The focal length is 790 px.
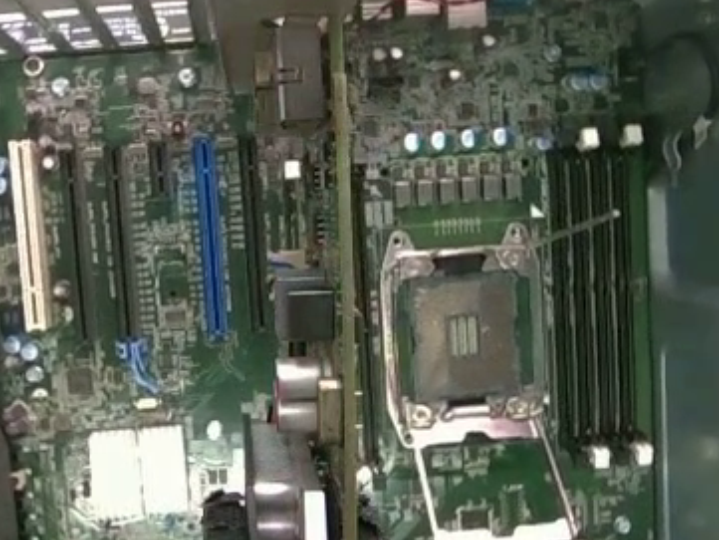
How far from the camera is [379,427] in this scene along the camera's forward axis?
37.7 centimetres

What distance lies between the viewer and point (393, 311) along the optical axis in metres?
0.38

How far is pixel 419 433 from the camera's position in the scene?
1.221 feet

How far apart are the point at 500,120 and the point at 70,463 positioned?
0.26m

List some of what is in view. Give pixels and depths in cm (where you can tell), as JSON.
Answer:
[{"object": "gpu", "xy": [339, 258]}, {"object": "CPU socket", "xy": [467, 333], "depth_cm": 38.1}]

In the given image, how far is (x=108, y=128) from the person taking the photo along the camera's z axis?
35.1cm

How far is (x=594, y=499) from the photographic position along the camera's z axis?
0.40 metres

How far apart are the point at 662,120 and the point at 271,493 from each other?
1.026 feet

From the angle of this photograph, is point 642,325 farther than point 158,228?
Yes

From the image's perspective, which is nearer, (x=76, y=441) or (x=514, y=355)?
(x=76, y=441)

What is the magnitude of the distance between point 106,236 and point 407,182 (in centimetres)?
14.1

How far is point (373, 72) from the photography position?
369 mm

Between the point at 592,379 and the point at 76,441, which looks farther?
the point at 592,379

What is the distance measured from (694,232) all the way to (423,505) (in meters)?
0.17

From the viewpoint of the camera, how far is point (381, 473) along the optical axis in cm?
37.5

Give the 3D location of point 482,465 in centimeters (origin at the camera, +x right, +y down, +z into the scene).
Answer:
(5.9, 9.4, 38.6)

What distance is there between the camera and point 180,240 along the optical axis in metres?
0.36

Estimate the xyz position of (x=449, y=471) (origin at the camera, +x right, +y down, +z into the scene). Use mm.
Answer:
(42, 97, 384)
